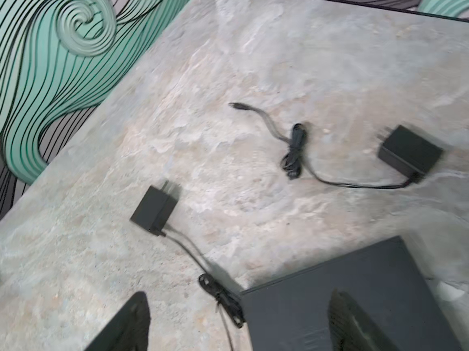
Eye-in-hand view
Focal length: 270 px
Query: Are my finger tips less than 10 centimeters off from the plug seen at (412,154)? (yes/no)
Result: No.
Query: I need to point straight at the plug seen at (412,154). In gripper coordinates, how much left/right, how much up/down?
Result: Right 17.9 centimeters, down 4.2 centimeters.
